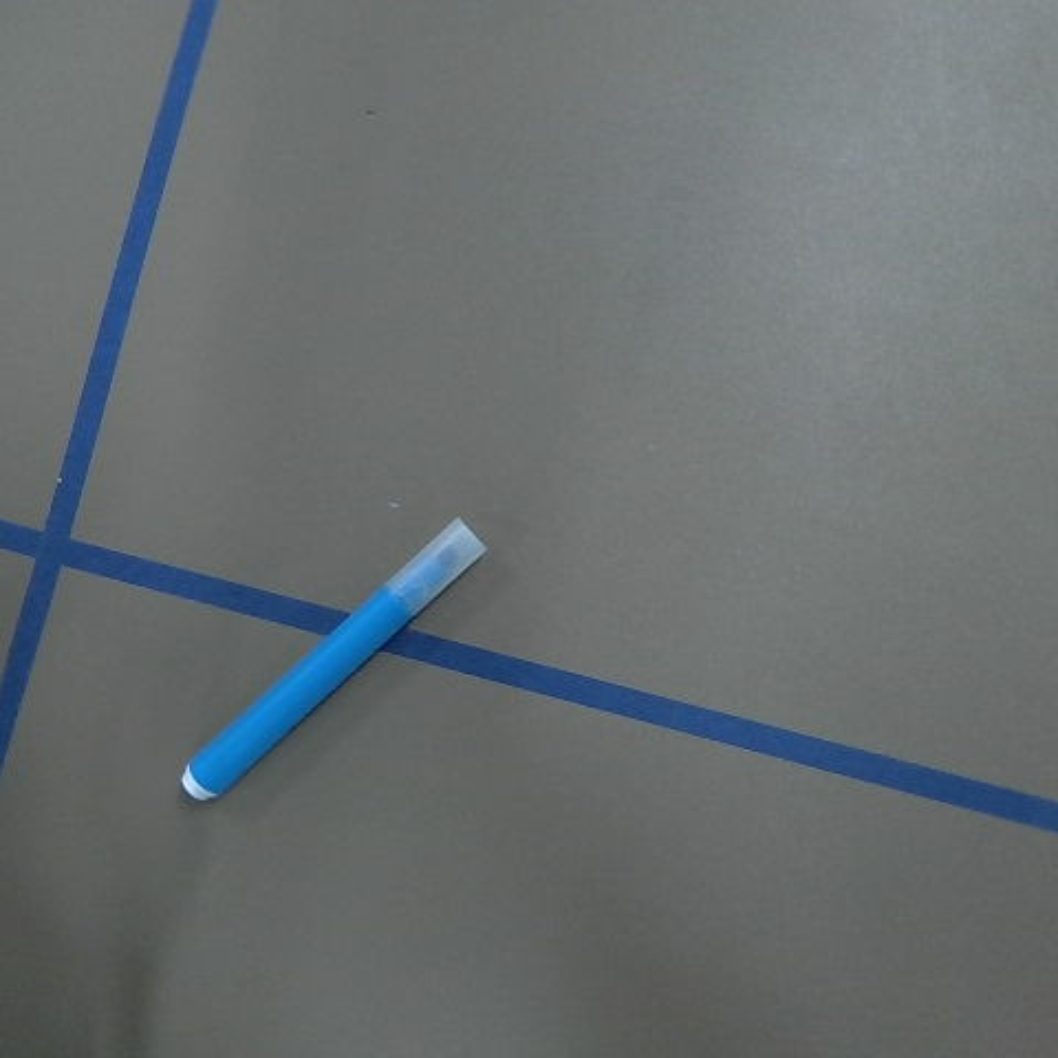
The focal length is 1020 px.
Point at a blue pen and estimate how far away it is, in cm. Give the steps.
Position in the image: (457, 549)
Edge pixels: (190, 792), (470, 533)
Size in the image = √((470 − 190)² + (792 − 533)²) = 381 px
Actual size ≈ 13.1 cm
Depth = focal length × actual size / size in the image = 1020 × 13.1 / 381 = 35.1 cm
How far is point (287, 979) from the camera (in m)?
0.353
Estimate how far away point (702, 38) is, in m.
0.372
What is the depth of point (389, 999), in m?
0.350
